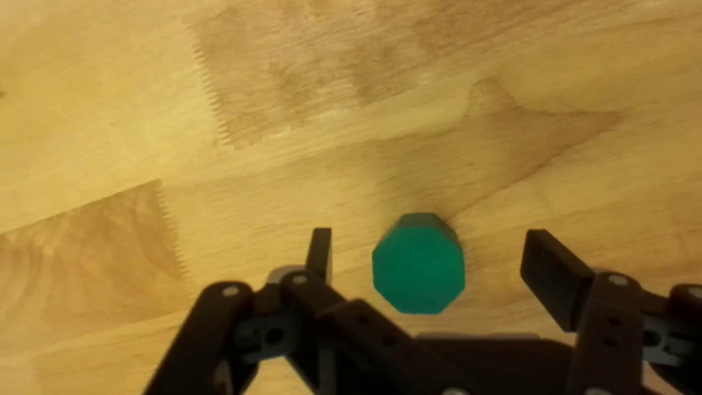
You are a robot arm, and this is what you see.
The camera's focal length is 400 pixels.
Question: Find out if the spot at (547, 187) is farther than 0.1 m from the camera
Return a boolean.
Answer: true

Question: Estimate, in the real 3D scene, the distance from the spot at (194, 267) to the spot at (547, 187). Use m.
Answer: 0.191

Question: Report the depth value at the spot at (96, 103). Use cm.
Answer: 23.2

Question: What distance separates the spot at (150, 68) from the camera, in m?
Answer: 0.222

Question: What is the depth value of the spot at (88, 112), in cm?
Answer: 23.4

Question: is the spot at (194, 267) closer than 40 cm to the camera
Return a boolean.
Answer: true

